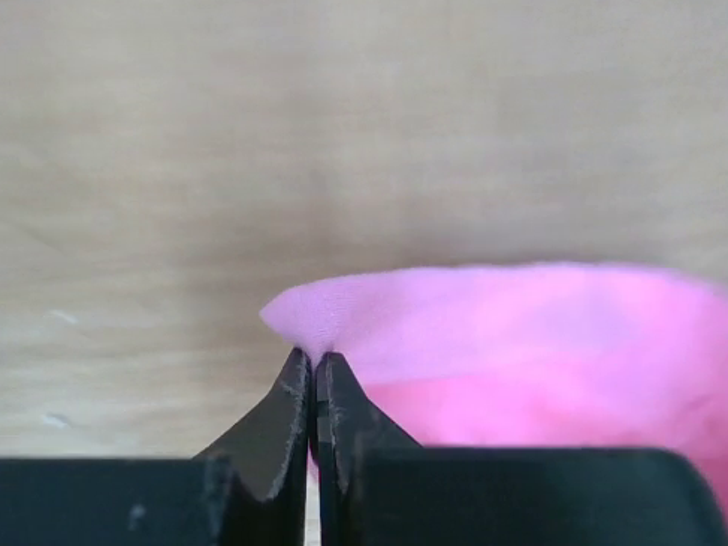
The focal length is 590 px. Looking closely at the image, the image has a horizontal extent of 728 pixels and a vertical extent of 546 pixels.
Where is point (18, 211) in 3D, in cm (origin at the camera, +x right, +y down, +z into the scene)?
(-17.1, -3.0, 28.0)

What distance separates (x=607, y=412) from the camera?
0.315m

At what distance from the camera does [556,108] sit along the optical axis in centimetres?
31.4

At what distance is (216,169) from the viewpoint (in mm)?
292

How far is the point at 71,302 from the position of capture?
0.282m

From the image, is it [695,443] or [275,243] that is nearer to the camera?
[275,243]

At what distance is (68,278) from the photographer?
283mm

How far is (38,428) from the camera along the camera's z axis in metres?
0.279

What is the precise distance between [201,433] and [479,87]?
22.7 cm

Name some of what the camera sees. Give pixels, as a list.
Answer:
- pink shirt (331,314)

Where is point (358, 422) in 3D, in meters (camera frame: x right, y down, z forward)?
(-0.001, 0.025, 0.098)

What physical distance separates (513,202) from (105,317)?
21.6cm

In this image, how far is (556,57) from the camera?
0.315m

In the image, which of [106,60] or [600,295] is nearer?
[106,60]

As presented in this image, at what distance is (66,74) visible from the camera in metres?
0.284

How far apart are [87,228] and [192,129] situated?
71 millimetres

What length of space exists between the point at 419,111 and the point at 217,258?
127 mm
